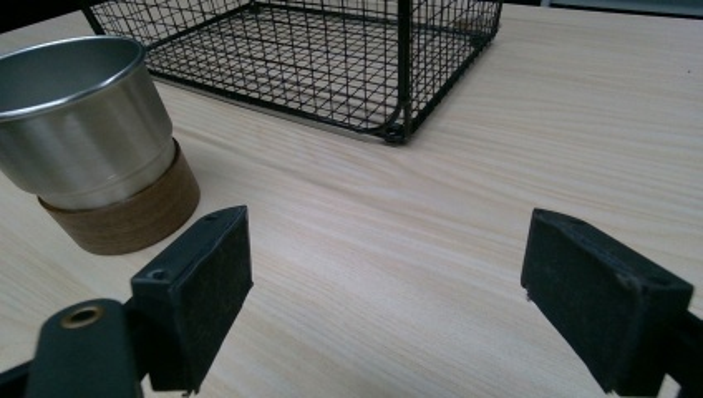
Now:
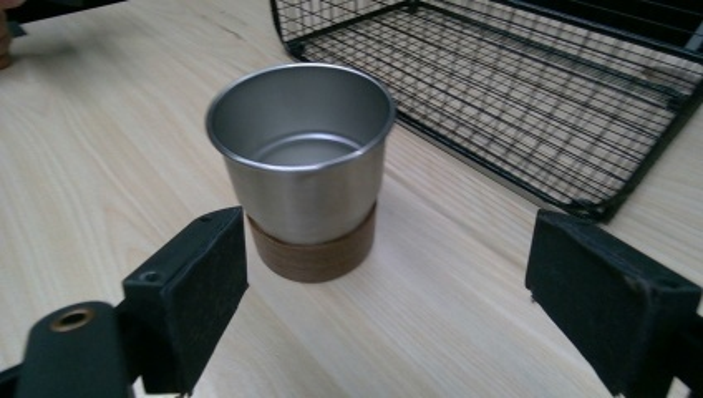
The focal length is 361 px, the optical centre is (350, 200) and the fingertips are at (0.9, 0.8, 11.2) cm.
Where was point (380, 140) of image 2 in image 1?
[127, 70]
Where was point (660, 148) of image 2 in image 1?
[459, 73]
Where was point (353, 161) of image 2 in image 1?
[103, 91]
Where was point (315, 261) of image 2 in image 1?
[119, 224]
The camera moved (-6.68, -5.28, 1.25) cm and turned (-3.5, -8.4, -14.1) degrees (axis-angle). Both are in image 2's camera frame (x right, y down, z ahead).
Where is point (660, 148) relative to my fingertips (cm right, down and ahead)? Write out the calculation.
In image 1: (459, 73)
Lens distortion: small
Without the rotation = (459, 73) rotated by (3.5, 8.4, 14.1) degrees = (556, 79)
Parallax in x = 556 - 660 = -104 px
Pixels from centre = 556 - 350 = 206 px
Depth = (focal length · move right - pixels from centre · move ahead) / parallax = (361 · (-6.68) - 206 · 1.25) / (-104) = (-2411.48 - 257.5) / (-104) = -2668.98 / (-104) = 25.7 cm
Right of the camera ≈ 22.4 cm
Down from the camera ≈ -3.7 cm
Offset = (right, down, depth) - fingertips = (22.4, -3.7, 25.7) - (0.9, 0.8, 11.2) = (21.5, -4.5, 14.5) cm
Between the fingers? no
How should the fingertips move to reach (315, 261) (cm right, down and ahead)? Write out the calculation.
In image 1: (119, 224)
Lens distortion: small
Without the rotation = (119, 224) rotated by (3.5, 8.4, 14.1) degrees = (190, 155)
Parallax in x = 190 - 315 = -125 px
Pixels from centre = 190 - 350 = -160 px
Depth = (focal length · move right - pixels from centre · move ahead) / parallax = (361 · (-6.68) - (-160) · 1.25) / (-125) = (-2411.48 - (-200)) / (-125) = -2211.48 / (-125) = 17.7 cm
Right of the camera = (x - centre x) · depth / focal length = (315 - 350) · 17.7 / 361 = -1.7 cm
Down from the camera = (y - centre y) · depth / focal length = (261 - 200) · 17.7 / 361 = 3.0 cm
Offset = (right, down, depth) - fingertips = (-1.7, 3.0, 17.7) - (0.9, 0.8, 11.2) = (-2.6, 2.2, 6.5) cm
Between the fingers? no
